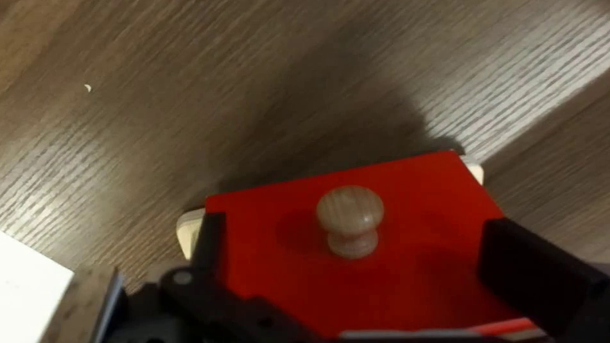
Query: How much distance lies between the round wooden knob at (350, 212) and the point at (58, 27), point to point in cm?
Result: It's about 13.9 centimeters.
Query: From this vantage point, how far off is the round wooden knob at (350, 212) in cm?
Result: Maybe 17.2 centimeters.
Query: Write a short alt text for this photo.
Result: A black gripper is around a red panel with a wooden knob, above a brown wood-grain surface.
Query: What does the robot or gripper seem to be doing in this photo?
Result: It seems to be reaching for a red panel with a wooden knob, perhaps to lift or move it.
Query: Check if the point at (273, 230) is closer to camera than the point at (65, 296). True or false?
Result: false
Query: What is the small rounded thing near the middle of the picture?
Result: a wooden knob
